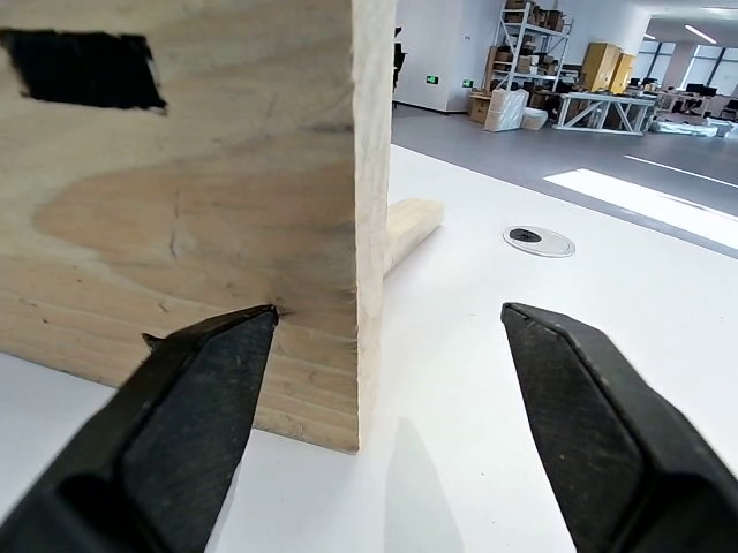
Input: What's the camera depth reading for point x=104, y=285?
a: 2.7 centimetres b: 4.3 centimetres c: 10.9 centimetres d: 6.8 centimetres
Output: c
Input: Given 21 centimetres, is point x=260, y=308 nearer the camera than that?
a: No b: Yes
Output: b
Input: From where this photo was taken, how far away is point x=204, y=83?
a: 3.3 centimetres b: 6.8 centimetres c: 1.6 centimetres d: 14.2 centimetres
Output: b
